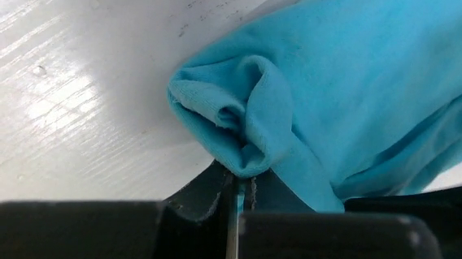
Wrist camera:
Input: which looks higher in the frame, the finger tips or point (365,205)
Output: the finger tips
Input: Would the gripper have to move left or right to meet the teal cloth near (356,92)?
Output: right
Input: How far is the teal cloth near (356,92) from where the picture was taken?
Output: 17 centimeters
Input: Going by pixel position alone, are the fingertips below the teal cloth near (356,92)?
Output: yes
